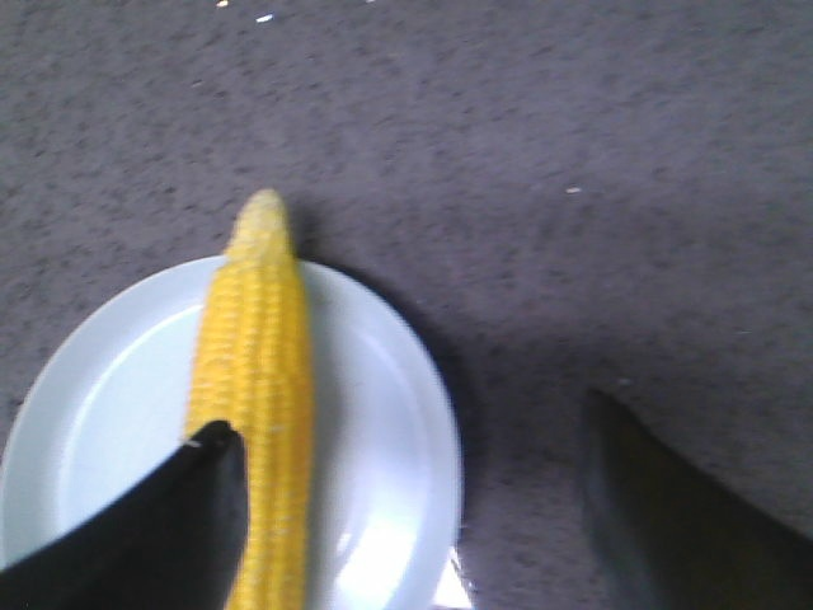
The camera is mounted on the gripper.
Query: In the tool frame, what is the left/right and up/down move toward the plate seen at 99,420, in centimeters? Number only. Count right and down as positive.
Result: (-13.2, 7.5)
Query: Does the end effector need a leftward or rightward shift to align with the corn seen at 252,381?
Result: left
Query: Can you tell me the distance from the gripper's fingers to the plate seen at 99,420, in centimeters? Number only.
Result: 20.2
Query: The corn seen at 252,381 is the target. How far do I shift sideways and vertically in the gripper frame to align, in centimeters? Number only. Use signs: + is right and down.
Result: (-5.6, 3.5)
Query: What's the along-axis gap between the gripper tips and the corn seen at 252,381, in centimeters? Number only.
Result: 9.3
